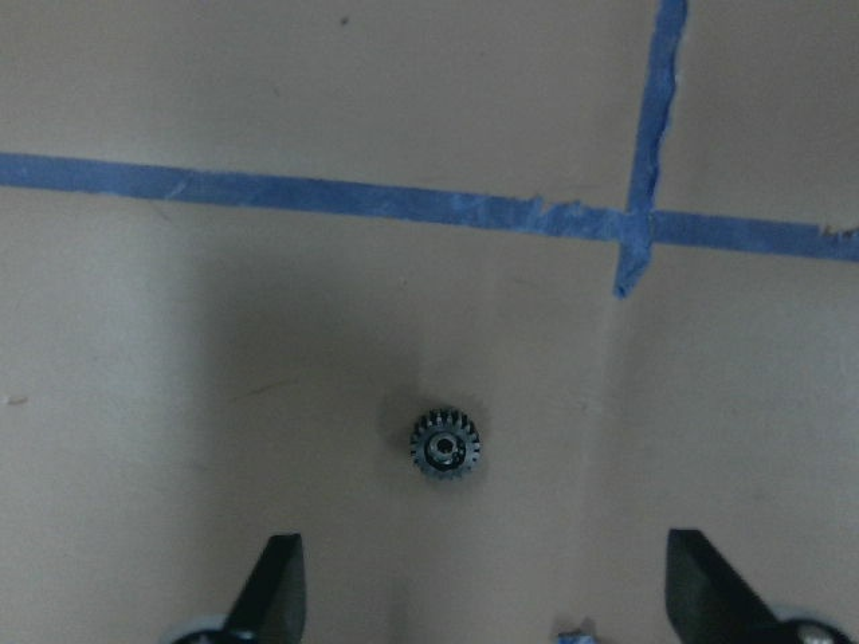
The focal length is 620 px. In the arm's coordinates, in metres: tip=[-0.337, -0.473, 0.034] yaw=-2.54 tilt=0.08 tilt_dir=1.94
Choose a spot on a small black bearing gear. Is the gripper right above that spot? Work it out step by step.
Small black bearing gear: at (446, 442)
Where the gripper would land: (473, 474)
Error right in the image ~ -0.009 m
Error up in the image ~ 0.013 m
Image right, in the arm's axes = (cos(yaw), sin(yaw)) = (cos(-2.54), sin(-2.54)) = (-0.824, -0.566)
Image up, in the arm's axes = (-sin(yaw), cos(yaw)) = (0.566, -0.824)
Move = error right * image right + error up * image up = -0.009 * (-0.824, -0.566) + 0.013 * (0.566, -0.824) = (0.015, -0.006) m
Target = tip + move = (-0.337, -0.473) + (0.015, -0.006) = (-0.322, -0.479) m
Length of the move = sqrt(0.015**2 + (-0.006)**2) = 0.016 m
Lined up (within 0.02 m)? 0.016 < 0.02, so yes
